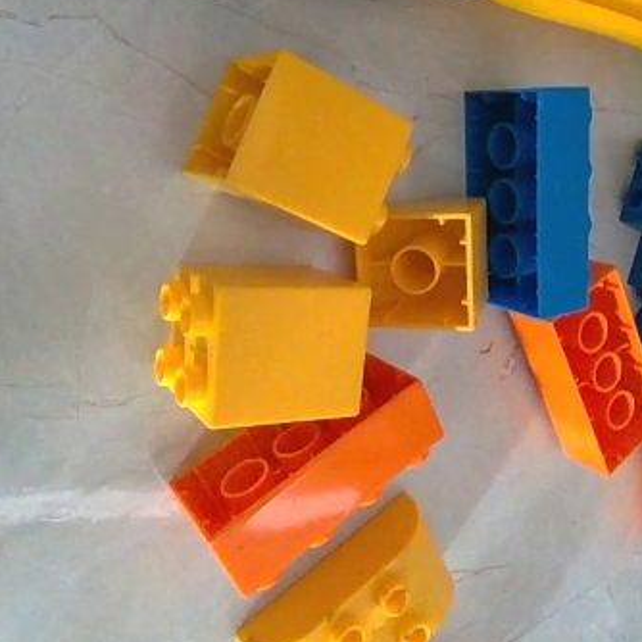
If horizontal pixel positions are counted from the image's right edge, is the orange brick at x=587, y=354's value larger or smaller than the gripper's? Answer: smaller
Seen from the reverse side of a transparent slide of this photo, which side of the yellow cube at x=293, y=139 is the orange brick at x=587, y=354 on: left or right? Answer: left
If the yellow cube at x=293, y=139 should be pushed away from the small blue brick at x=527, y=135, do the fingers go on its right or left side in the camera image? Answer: right
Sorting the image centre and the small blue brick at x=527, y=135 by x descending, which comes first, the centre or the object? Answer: the object
